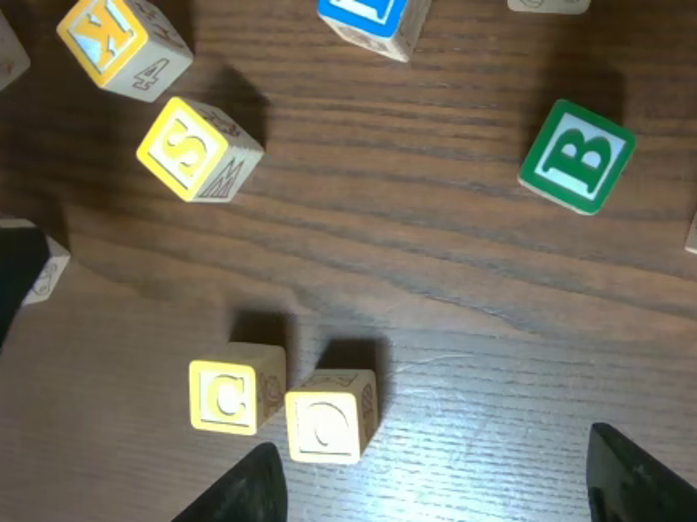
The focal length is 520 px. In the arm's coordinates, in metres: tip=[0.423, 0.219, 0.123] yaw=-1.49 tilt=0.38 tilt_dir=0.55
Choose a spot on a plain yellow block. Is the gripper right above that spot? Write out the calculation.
Plain yellow block: pixel (334, 403)
Where the gripper would land: (476, 341)
Offset right in the picture ≈ -0.052 m
Offset up in the picture ≈ -0.022 m
Picture right, in the arm's axes = (cos(yaw), sin(yaw)) = (cos(-1.49), sin(-1.49)) = (0.081, -0.997)
Picture up, in the arm's axes = (-sin(yaw), cos(yaw)) = (0.997, 0.081)
Move = offset right * picture right + offset up * picture up = -0.052 * (0.081, -0.997) + (-0.022) * (0.997, 0.081) = (-0.026, 0.050) m
Goal = tip + move = (0.423, 0.219) + (-0.026, 0.050) = (0.397, 0.269) m
Length of the move = sqrt((-0.026)^2 + 0.050^2) = 0.056 m
Lined up (within 0.02 m)? 0.056 >= 0.02, so no
